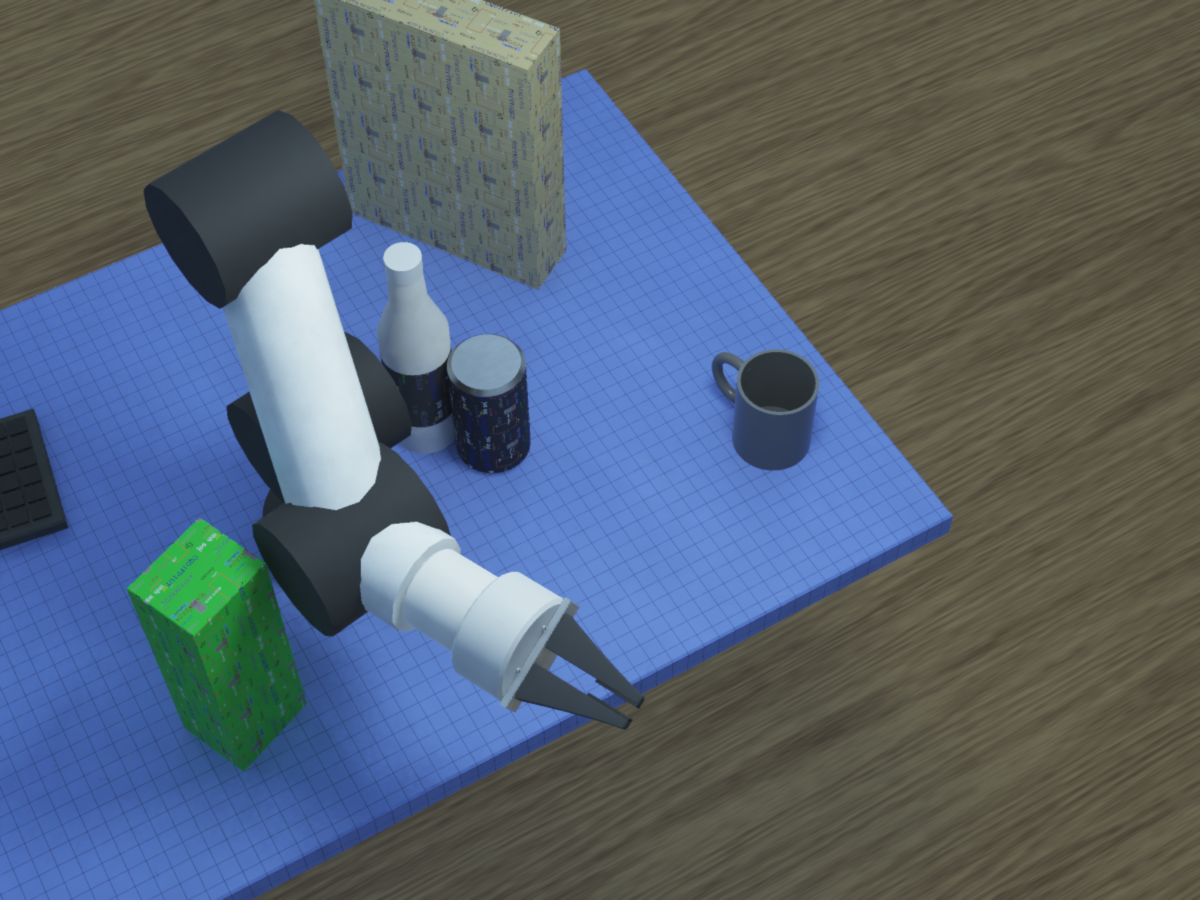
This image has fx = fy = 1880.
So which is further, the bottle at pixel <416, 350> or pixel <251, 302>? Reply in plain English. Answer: Comparing how far the bottle at pixel <416, 350> and pixel <251, 302> are from the camera, the farther is the bottle at pixel <416, 350>.
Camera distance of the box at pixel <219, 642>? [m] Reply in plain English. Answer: The depth of the box at pixel <219, 642> is 1.34 meters.
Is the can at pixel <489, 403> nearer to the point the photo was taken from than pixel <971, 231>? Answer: yes
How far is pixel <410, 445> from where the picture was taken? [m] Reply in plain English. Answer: The photo places pixel <410, 445> at a depth of 1.66 meters.
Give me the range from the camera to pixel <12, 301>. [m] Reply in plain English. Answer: In this image, the depth of pixel <12, 301> is roughly 2.86 meters.
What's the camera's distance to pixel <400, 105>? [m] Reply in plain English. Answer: Pixel <400, 105> sits 1.66 meters from the camera.
